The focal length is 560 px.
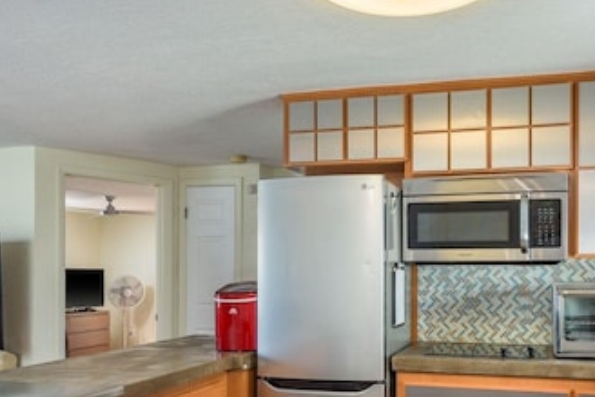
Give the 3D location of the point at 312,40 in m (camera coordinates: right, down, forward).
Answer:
(0.07, -0.58, 2.23)

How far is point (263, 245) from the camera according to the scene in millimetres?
2571

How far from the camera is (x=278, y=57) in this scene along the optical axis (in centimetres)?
241

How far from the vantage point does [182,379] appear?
2.21 m

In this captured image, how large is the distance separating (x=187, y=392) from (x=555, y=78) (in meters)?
2.08

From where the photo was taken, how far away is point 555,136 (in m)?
2.44

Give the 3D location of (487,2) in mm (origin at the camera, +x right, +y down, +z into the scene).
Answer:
(618, -627, 1824)

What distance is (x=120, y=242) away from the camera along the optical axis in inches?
358

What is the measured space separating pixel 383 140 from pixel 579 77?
93 centimetres

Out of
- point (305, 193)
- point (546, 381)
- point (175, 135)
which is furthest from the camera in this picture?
point (175, 135)

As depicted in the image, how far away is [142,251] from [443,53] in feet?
24.1

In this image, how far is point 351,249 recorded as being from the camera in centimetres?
239

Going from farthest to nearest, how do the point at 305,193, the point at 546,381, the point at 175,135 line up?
the point at 175,135 → the point at 305,193 → the point at 546,381

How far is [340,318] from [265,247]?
473 mm

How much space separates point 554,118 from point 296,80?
1190mm

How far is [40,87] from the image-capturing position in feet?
9.81

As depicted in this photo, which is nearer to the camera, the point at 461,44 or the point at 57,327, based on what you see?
the point at 461,44

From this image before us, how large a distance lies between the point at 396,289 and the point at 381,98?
36.6 inches

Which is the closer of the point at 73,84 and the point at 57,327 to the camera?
the point at 73,84

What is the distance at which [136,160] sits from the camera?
483cm

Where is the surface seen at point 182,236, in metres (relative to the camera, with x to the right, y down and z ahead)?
(-0.95, 0.35, 5.00)

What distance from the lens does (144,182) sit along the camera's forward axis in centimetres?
487

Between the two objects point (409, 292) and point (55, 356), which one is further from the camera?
point (55, 356)
